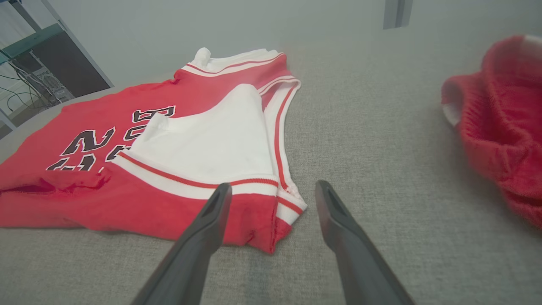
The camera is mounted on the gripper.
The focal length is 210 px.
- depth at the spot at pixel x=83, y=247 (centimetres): 16
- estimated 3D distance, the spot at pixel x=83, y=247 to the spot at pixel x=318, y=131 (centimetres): 21
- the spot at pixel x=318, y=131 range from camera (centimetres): 17
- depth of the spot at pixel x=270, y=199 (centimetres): 13
